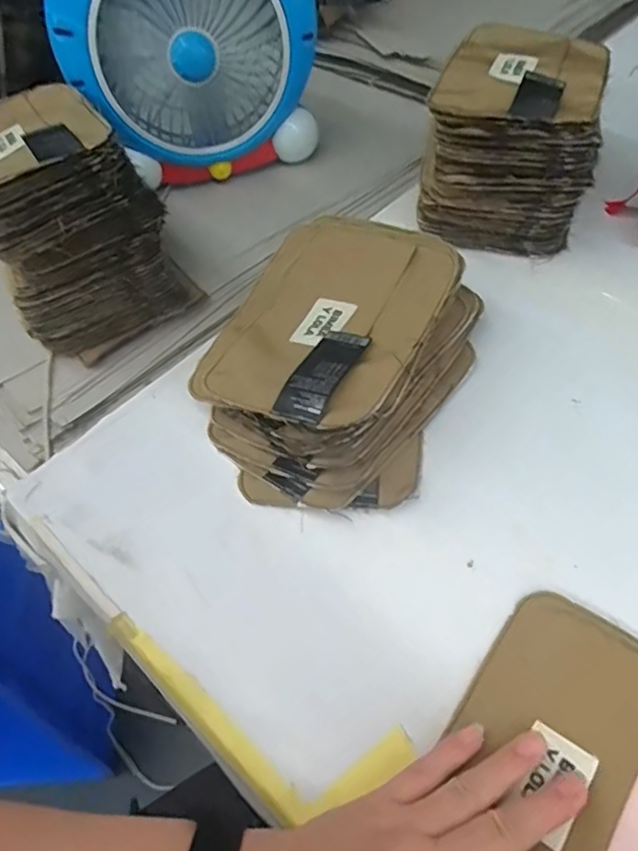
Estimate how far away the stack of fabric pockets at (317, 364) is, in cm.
46.4
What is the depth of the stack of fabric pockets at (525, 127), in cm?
56.5
